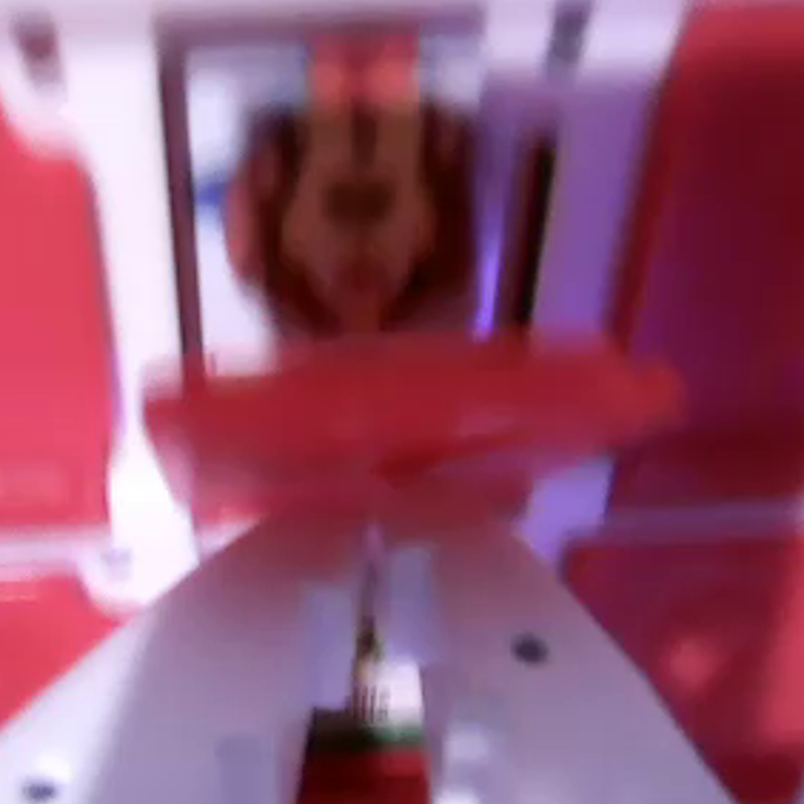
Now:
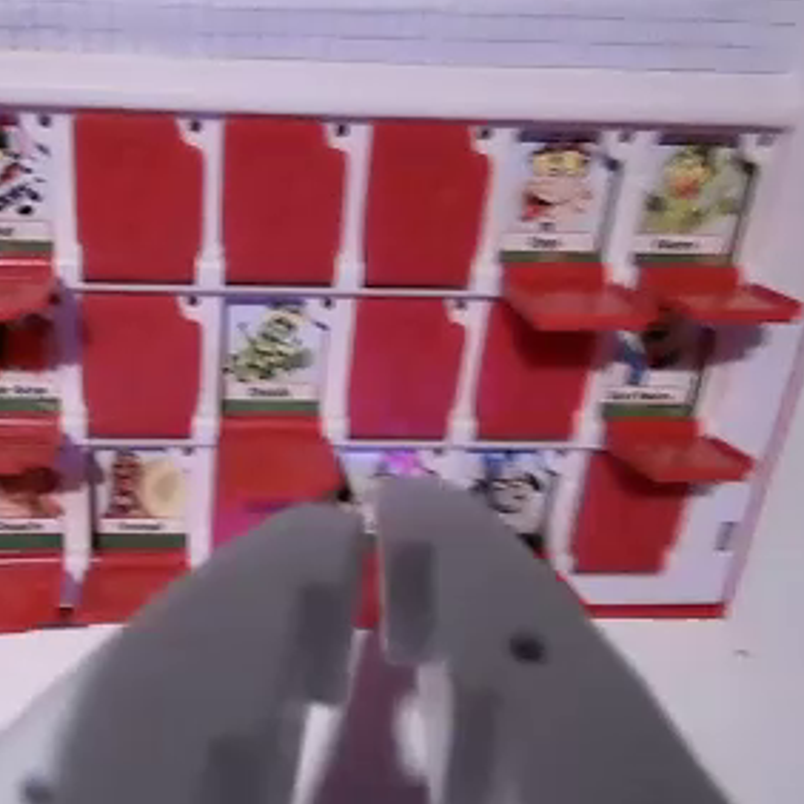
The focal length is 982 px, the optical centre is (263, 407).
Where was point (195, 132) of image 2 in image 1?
[47, 96]
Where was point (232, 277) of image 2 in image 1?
[222, 501]
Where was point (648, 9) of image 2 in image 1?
out of view
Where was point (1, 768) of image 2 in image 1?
on the gripper
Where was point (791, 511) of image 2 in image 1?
out of view
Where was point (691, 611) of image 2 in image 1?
out of view
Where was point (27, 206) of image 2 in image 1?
out of view
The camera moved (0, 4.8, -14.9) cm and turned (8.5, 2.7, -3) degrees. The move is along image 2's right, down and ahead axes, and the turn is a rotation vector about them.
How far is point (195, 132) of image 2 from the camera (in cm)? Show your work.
In image 1: (47, 96)
Lens distortion: small
Corrected for the turn = (47, 96) rotated by (-8.5, -2.7, 3) degrees = (19, 236)
Disparity in x = 19 - 195 = -176 px
Pixels from centre = 19 - 263 = -244 px
Depth = (focal length * move right - pixels from centre * move ahead) / disparity = (982 * 0 - (-244) * (-14.9)) / (-176) = (0 - 3635.6) / (-176) = -3635.6 / (-176) = 20.7 cm
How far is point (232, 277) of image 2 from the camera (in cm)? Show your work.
In image 1: (222, 501)
Lens distortion: small
Corrected for the turn = (222, 501) rotated by (-8.5, -2.7, 3) degrees = (165, 648)
Disparity in y = 648 - 277 = 371 px
Pixels from centre = 648 - 407 = 241 px
Depth = (focal length * move down - pixels from centre * move ahead) / disparity = (982 * 4.8 - 241 * (-14.9)) / 371 = (4713.6 - (-3590.9)) / 371 = 8304.5 / 371 = 22.4 cm
